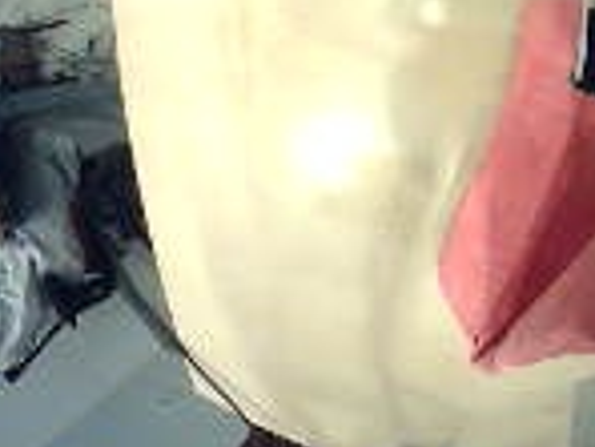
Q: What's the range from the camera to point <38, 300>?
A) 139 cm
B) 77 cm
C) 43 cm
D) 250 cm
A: B
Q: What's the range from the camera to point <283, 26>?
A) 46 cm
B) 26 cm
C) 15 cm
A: C
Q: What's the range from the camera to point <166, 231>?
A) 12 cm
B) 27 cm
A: B
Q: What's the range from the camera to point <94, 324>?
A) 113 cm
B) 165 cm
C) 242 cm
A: B
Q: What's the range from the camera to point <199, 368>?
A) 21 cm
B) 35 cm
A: B
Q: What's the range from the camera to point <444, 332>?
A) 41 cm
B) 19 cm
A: B
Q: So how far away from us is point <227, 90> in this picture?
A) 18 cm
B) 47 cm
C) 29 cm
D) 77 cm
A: A
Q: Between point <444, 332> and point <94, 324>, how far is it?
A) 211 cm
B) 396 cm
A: A
